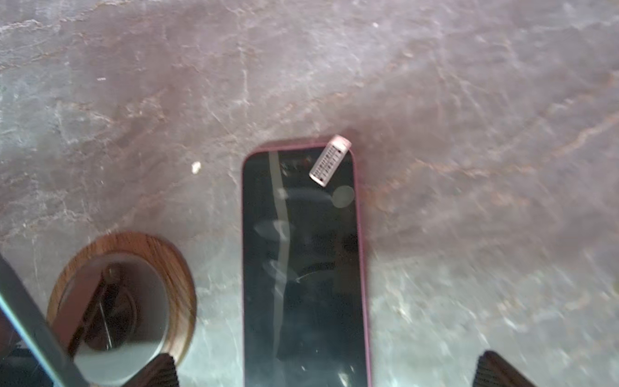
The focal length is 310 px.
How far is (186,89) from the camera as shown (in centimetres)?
22.1

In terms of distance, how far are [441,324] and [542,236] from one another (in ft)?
0.246

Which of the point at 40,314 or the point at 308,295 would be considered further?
the point at 308,295

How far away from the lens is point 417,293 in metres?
0.179

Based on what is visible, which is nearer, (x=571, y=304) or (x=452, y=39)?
(x=571, y=304)

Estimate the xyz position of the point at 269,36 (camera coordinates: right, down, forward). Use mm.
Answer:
(-28, -102, 219)

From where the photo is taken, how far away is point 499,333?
0.555 ft

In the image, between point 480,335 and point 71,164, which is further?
point 71,164

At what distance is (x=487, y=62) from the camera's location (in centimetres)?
19.5

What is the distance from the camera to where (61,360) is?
4.67 inches

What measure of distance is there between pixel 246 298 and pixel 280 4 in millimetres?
187

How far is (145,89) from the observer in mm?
225

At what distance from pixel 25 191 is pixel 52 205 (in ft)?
0.078

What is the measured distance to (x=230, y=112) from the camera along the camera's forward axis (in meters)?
0.214

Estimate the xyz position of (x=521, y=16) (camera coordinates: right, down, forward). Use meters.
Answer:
(0.138, -0.108, 0.198)

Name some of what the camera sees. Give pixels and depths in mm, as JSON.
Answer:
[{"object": "wooden-based phone stand", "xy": [123, 300], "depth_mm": 187}, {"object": "pink-edged phone", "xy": [306, 281], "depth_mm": 180}]

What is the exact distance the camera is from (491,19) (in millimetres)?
200

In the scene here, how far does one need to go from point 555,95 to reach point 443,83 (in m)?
0.067
